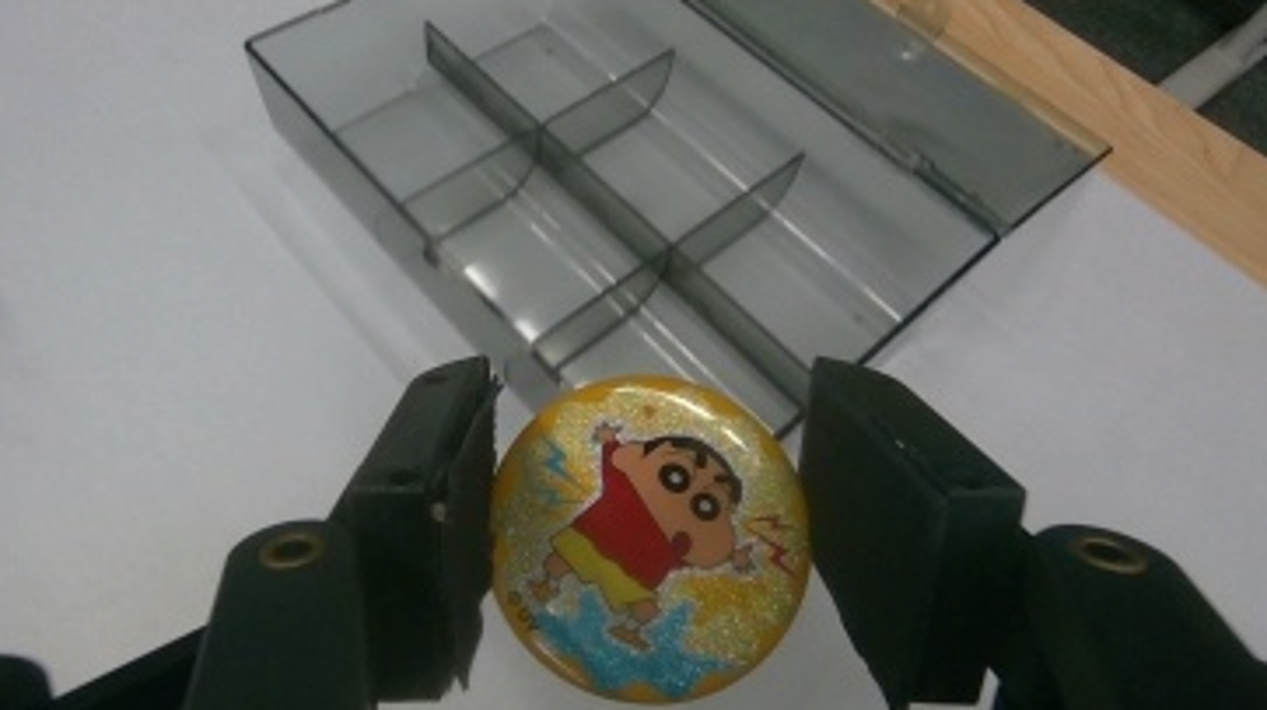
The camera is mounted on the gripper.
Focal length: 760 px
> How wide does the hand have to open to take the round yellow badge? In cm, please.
3.5
